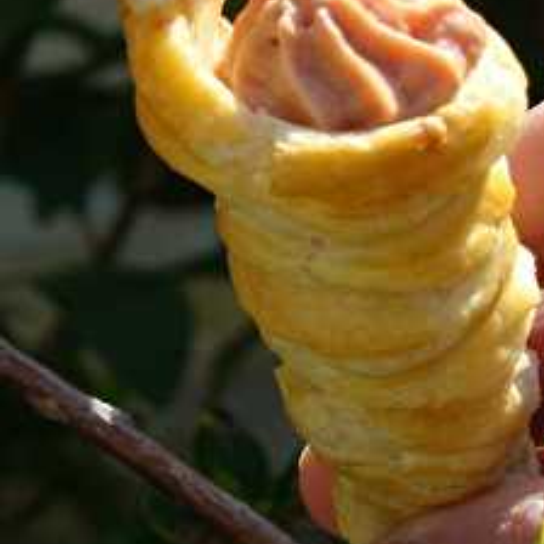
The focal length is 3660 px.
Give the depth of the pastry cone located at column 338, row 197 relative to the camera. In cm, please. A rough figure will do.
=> 45 centimeters
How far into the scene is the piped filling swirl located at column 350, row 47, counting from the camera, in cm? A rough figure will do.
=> 47 centimeters
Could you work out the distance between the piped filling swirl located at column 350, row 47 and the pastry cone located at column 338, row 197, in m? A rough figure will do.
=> 0.02 meters
